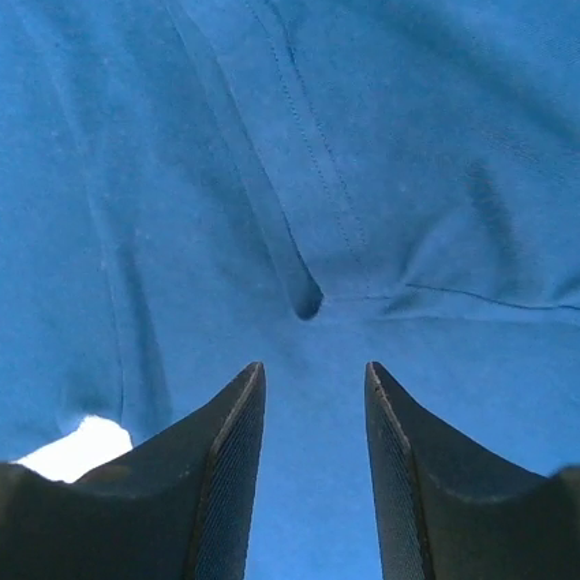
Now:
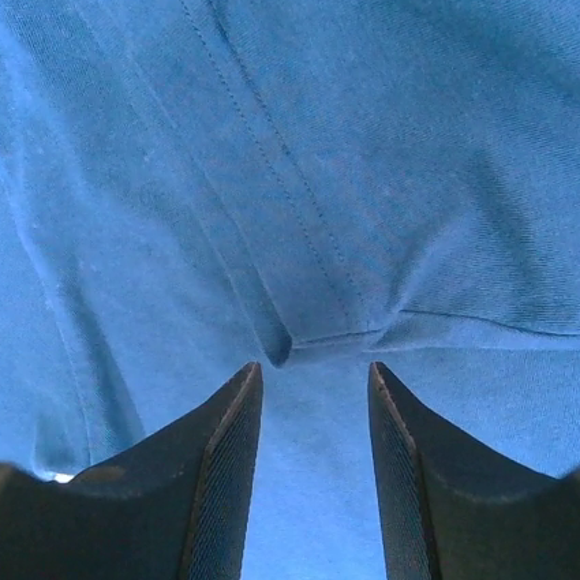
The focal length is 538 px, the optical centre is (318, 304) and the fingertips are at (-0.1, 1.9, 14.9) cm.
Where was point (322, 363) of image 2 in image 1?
[343, 321]
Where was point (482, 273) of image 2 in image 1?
[471, 256]
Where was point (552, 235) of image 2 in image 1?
[526, 228]
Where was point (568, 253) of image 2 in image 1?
[538, 241]
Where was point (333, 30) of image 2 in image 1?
[376, 61]
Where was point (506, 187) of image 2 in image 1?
[495, 190]
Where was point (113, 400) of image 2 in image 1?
[148, 354]
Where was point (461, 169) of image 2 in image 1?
[462, 174]
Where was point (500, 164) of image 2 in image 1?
[492, 171]
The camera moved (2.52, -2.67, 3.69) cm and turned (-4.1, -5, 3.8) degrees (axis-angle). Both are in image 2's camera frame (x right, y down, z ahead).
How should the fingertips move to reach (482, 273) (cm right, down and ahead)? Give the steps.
Same point in image 1: (471, 256)
Lens distortion: small
Corrected for the turn = (471, 256) rotated by (4.1, 5, -3.8) degrees = (520, 203)
Disparity in y = 203 − 273 = -70 px
Pixels from centre = 203 − 304 = -101 px
Depth = (focal length × move down − pixels from centre × move ahead) ÷ disparity = (538 × (-2.67) − (-101) × 3.69) ÷ (-70) = (-1436.46 − (-372.69)) ÷ (-70) = -1063.77 ÷ (-70) = 15.2 cm
Right of the camera = (x − centre x) × depth ÷ focal length = (482 − 318) × 15.2 ÷ 538 = 4.6 cm
Down from the camera = (y − centre y) × depth ÷ focal length = (273 − 304) × 15.2 ÷ 538 = -0.9 cm
Offset = (right, down, depth) − fingertips = (4.6, -0.9, 15.2) − (-0.1, 1.9, 14.9) = (4.7, -2.8, 0.3) cm
If I closed now, would that point be between the fingertips? no
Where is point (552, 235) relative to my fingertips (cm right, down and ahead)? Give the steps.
Same point in image 1: (526, 228)
Lens distortion: small
Corrected for the turn = (526, 228) rotated by (4.1, 5, -3.8) degrees = (578, 168)
Disparity in y = 168 − 235 = -67 px
Pixels from centre = 168 − 304 = -136 px
Depth = (focal length × move down − pixels from centre × move ahead) ÷ disparity = (538 × (-2.67) − (-136) × 3.69) ÷ (-67) = (-1436.46 − (-501.84)) ÷ (-67) = -934.62 ÷ (-67) = 13.9 cm
Right of the camera = (x − centre x) × depth ÷ focal length = (552 − 318) × 13.9 ÷ 538 = 6.0 cm
Down from the camera = (y − centre y) × depth ÷ focal length = (235 − 304) × 13.9 ÷ 538 = -1.8 cm
Offset = (right, down, depth) − fingertips = (6.0, -1.8, 13.9) − (-0.1, 1.9, 14.9) = (6.1, -3.7, -1.0) cm
If I closed now, would that point be between the fingertips? no
